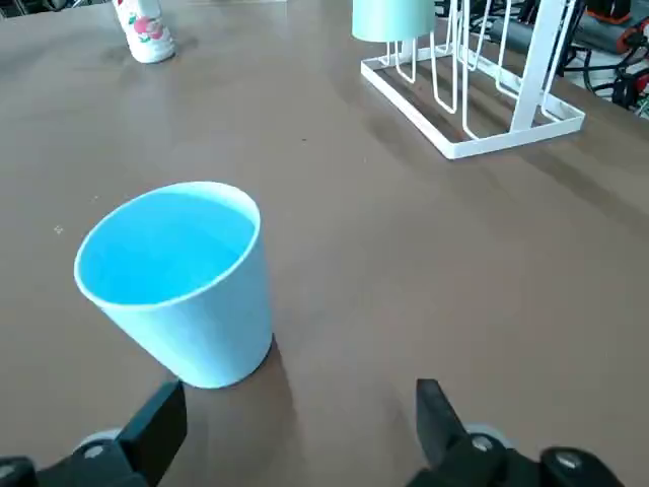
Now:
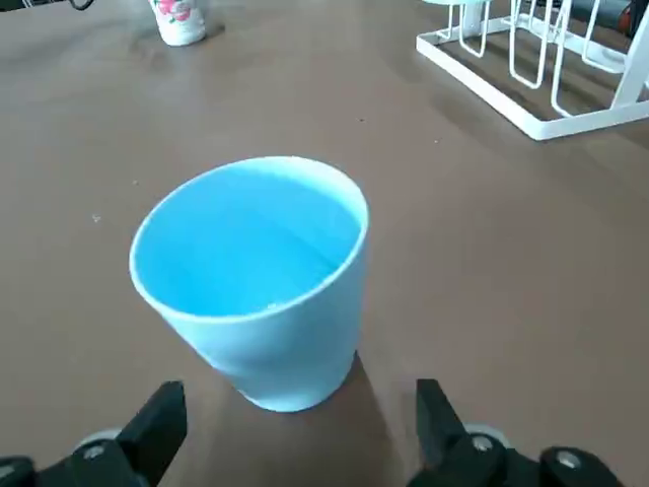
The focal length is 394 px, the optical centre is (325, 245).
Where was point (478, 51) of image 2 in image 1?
[410, 77]
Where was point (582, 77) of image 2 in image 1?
[497, 102]
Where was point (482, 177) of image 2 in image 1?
[399, 191]
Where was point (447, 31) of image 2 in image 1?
[386, 58]
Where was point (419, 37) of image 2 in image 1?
[363, 62]
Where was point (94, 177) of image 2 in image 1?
[60, 190]
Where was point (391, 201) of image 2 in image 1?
[320, 213]
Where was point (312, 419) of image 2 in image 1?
[234, 392]
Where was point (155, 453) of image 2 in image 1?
on the gripper
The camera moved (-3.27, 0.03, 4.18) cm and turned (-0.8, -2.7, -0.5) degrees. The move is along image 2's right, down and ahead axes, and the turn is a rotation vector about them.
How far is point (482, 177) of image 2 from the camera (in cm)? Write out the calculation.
Match in image 1: (399, 191)
Lens distortion: small
Without the rotation = (399, 191) rotated by (0.8, 2.7, 0.5) degrees = (419, 186)
Disparity in x = 419 - 482 = -63 px
Pixels from centre = 419 - 325 = 94 px
Depth = (focal length · move right - pixels from centre · move ahead) / disparity = (394 · (-3.27) - 94 · 4.18) / (-63) = (-1288.38 - 392.92) / (-63) = -1681.3 / (-63) = 26.7 cm
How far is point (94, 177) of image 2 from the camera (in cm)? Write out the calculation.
Match in image 1: (60, 190)
Lens distortion: small
Without the rotation = (60, 190) rotated by (0.8, 2.7, 0.5) degrees = (86, 184)
Disparity in x = 86 - 94 = -8 px, too small to triangulate
Depth ≈ 32.2 cm
